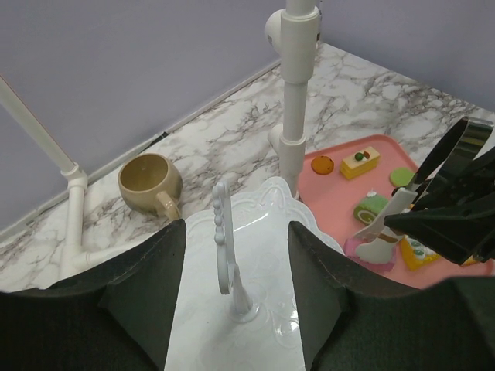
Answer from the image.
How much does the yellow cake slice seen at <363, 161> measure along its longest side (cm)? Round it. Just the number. 7
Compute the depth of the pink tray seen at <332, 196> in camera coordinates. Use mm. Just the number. 532
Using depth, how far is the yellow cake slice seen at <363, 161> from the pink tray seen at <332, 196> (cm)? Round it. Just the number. 8
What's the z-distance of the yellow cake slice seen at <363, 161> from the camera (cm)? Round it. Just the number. 53
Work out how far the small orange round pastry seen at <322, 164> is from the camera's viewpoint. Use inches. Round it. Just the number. 22
